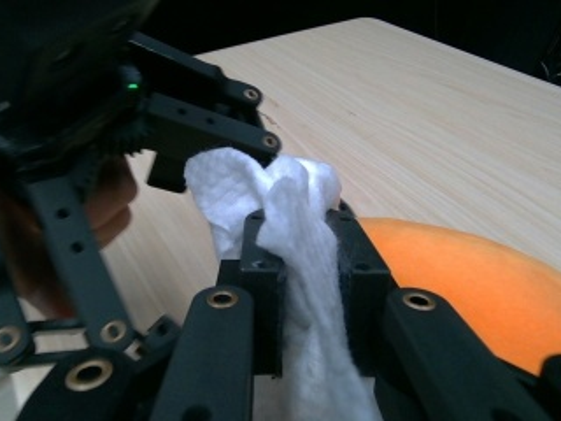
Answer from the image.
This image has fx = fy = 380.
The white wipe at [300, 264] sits 7.9 cm from the camera.
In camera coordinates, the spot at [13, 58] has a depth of 8.8 cm.
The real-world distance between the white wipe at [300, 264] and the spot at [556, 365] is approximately 4.3 cm.
